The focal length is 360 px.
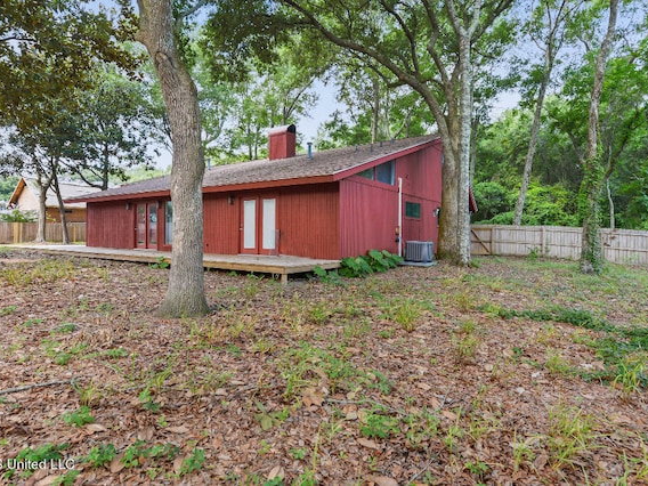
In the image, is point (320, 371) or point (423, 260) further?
point (423, 260)

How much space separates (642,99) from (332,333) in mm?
18658

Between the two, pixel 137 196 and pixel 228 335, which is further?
pixel 137 196

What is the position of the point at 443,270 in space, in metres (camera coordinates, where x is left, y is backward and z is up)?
(-3.10, -9.18, -0.73)

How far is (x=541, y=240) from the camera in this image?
15471 mm

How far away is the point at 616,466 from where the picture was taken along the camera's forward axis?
198cm

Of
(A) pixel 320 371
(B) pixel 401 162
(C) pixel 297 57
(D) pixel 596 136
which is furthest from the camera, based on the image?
(C) pixel 297 57

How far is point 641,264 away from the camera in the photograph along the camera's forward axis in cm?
1277

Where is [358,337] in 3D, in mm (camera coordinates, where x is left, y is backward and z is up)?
(-388, -3923, -1035)

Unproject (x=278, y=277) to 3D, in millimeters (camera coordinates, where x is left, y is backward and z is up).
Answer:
(973, -7845, -761)

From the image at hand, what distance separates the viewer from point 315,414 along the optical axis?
7.96ft

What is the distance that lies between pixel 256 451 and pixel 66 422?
1185 mm

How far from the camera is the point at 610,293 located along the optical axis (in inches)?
259

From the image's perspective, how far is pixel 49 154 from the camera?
1842 cm

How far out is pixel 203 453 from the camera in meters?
2.01

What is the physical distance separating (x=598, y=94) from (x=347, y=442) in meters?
10.7

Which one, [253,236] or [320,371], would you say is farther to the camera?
[253,236]

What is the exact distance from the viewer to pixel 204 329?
155 inches

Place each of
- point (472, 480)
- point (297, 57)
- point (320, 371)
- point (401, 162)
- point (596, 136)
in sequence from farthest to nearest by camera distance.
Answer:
1. point (297, 57)
2. point (401, 162)
3. point (596, 136)
4. point (320, 371)
5. point (472, 480)

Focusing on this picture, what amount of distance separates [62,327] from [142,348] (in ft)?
4.06

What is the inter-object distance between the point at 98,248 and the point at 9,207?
2335 cm

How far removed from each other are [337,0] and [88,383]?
1223 cm

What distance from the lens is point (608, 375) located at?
3.05 metres
